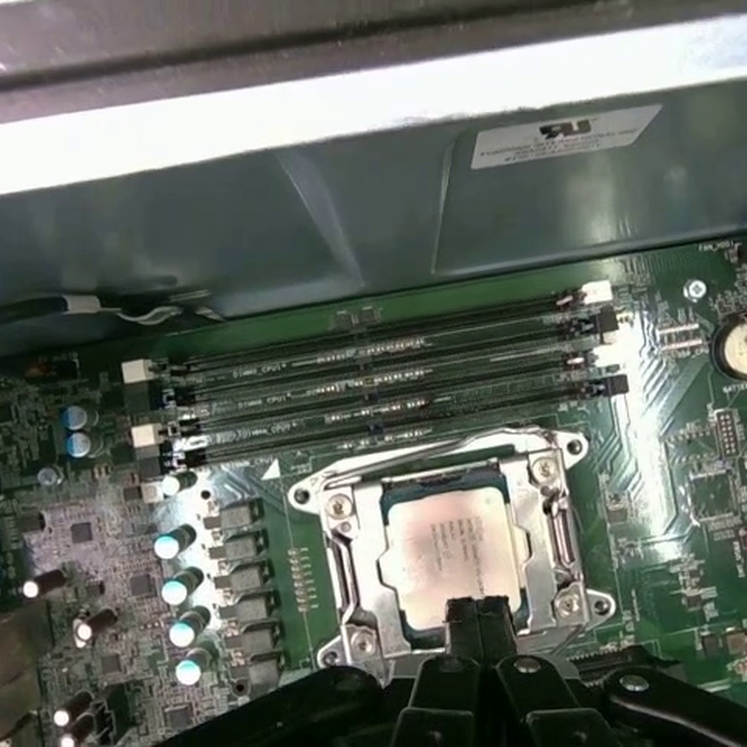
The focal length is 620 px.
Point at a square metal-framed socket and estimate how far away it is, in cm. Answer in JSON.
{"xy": [430, 525], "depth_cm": 20.5}
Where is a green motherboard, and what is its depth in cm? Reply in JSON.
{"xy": [713, 497], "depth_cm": 21.8}
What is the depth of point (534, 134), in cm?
10.2
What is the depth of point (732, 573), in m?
0.217
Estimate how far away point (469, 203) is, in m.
0.133
